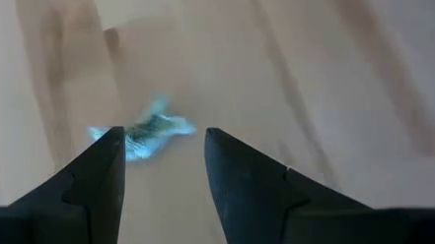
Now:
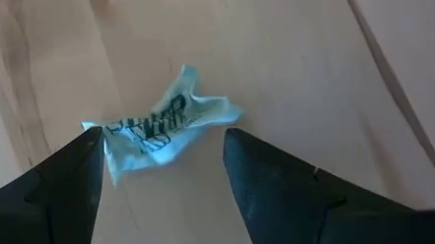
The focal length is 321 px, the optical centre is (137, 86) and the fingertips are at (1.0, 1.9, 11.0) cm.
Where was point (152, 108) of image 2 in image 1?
[136, 121]
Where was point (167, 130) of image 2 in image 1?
[144, 136]
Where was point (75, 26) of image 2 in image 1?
[96, 59]
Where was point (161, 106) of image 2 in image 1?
[141, 120]
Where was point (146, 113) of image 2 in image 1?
[132, 124]
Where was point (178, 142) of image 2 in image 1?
[153, 144]
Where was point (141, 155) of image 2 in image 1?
[129, 152]
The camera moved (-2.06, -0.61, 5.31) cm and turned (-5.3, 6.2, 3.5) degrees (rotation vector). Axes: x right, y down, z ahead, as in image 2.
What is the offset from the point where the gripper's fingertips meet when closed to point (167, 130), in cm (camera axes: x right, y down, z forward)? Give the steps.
Match in image 1: (144, 136)
Lens distortion: small
With the camera's turn undone = (144, 136) rotated by (5.3, -6.2, -3.5) degrees = (111, 107)
Disparity in x = 111 - 167 = -56 px
Pixels from centre = 111 - 137 = -26 px
Depth = (focal length * move right - pixels from centre * move ahead) / disparity = (321 * (-2.06) - (-26) * 5.31) / (-56) = (-661.26 - (-138.06)) / (-56) = -523.2 / (-56) = 9.3 cm
Right of the camera = (x - centre x) * depth / focal length = (167 - 137) * 9.3 / 321 = 0.9 cm
Down from the camera = (y - centre y) * depth / focal length = (130 - 86) * 9.3 / 321 = 1.3 cm
Offset = (right, down, depth) - fingertips = (0.9, 1.3, 9.3) - (1.0, 1.9, 11.0) = (-0.1, -0.6, -1.7) cm
Between the fingers? maybe
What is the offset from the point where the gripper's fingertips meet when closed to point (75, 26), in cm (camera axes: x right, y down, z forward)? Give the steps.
Match in image 1: (96, 59)
Lens distortion: small
With the camera's turn undone = (96, 59) rotated by (5.3, -6.2, -3.5) degrees = (57, 32)
Disparity in x = 57 - 75 = -18 px
Pixels from centre = 57 - 137 = -80 px
Depth = (focal length * move right - pixels from centre * move ahead) / disparity = (321 * (-2.06) - (-80) * 5.31) / (-18) = (-661.26 - (-424.8)) / (-18) = -236.46 / (-18) = 13.1 cm
Right of the camera = (x - centre x) * depth / focal length = (75 - 137) * 13.1 / 321 = -2.5 cm
Down from the camera = (y - centre y) * depth / focal length = (26 - 86) * 13.1 / 321 = -2.4 cm
Offset = (right, down, depth) - fingertips = (-2.5, -2.4, 13.1) - (1.0, 1.9, 11.0) = (-3.5, -4.3, 2.1) cm
Between the fingers? no
